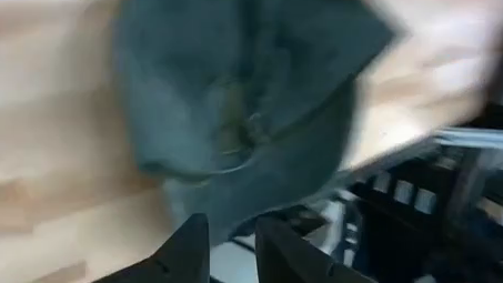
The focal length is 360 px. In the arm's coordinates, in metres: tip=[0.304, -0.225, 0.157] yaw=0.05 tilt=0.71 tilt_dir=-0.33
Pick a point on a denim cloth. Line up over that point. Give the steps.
Denim cloth: at (249, 41)
Where the gripper would land: (63, 92)
Offset right in the image ≈ 0.134 m
Offset up in the image ≈ 0.006 m
Image right, in the arm's axes = (cos(yaw), sin(yaw)) = (cos(0.05), sin(0.05)) = (0.999, 0.050)
Image up, in the arm's axes = (-sin(yaw), cos(yaw)) = (-0.050, 0.999)
Move = offset right · image right + offset up · image up = 0.134 · (0.999, 0.050) + 0.006 · (-0.050, 0.999) = (0.134, 0.013) m
New position = tip + move = (0.304, -0.225) + (0.134, 0.013) = (0.438, -0.212) m
Distance to move = √(0.134² + 0.013²) = 0.135 m
Lined up to begin with (within 0.02 m)? 0.135 ≥ 0.02, so no
